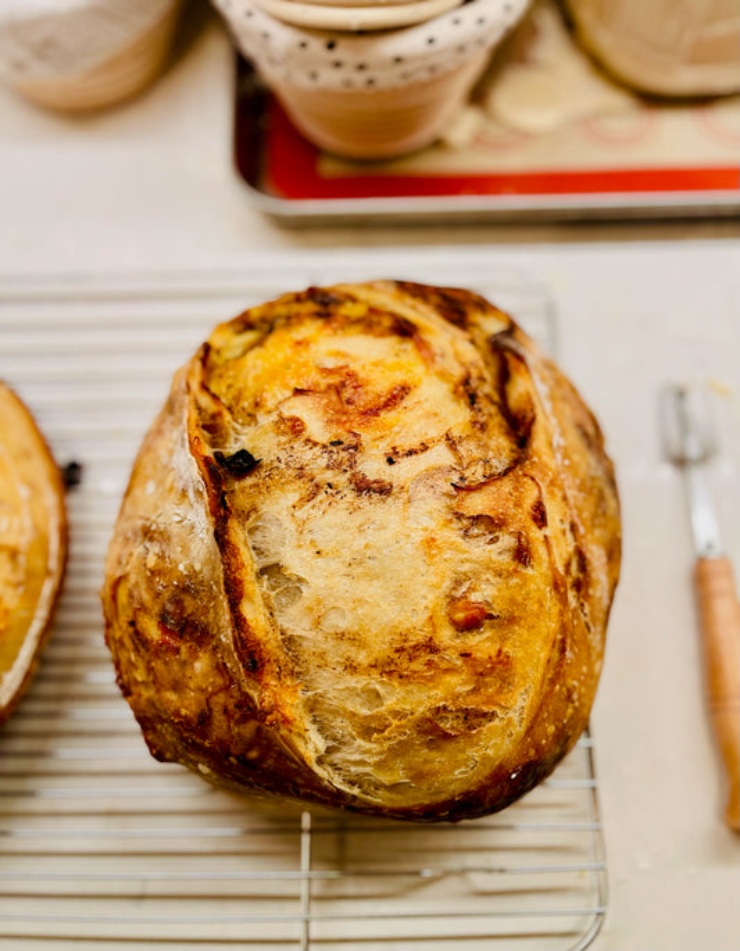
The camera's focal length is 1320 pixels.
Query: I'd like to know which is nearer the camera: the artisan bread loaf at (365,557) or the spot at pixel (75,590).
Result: Should be the artisan bread loaf at (365,557).
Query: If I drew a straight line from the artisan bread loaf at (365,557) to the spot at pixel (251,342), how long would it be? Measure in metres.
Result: Around 0.11 metres.
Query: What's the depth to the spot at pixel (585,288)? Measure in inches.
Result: That's 26 inches.
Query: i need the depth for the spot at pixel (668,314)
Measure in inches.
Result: Somewhere near 26 inches.
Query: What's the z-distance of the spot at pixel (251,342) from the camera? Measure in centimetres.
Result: It's 53 centimetres away.
